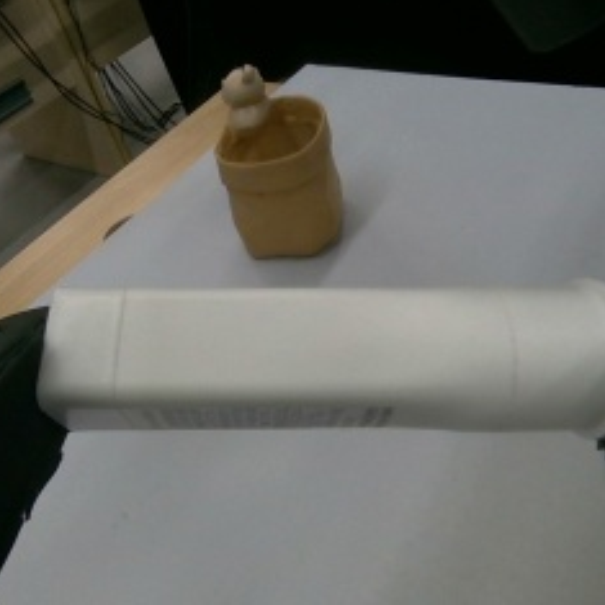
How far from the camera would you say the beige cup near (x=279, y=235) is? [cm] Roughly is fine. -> 34
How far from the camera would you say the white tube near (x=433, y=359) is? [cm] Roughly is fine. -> 8
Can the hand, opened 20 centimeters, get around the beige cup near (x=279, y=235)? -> yes
